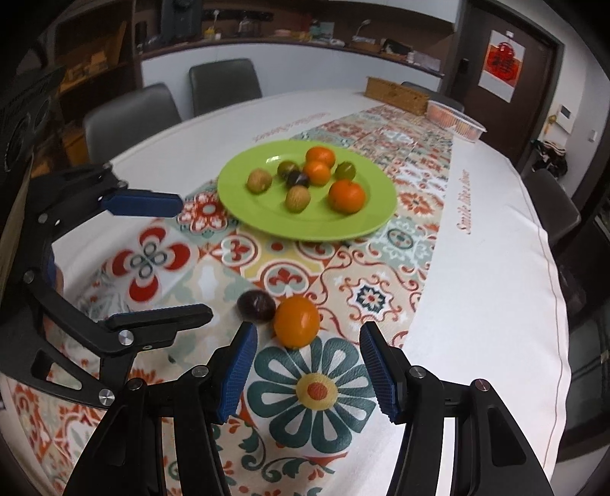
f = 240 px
| breadth of the large orange seen at <297, 317> | 0.032 meters |
| the smooth orange seen at <346, 195> grip opening | 0.041 meters |
| closer to camera (the green plate vs the large orange seen at <297, 317>) | The large orange |
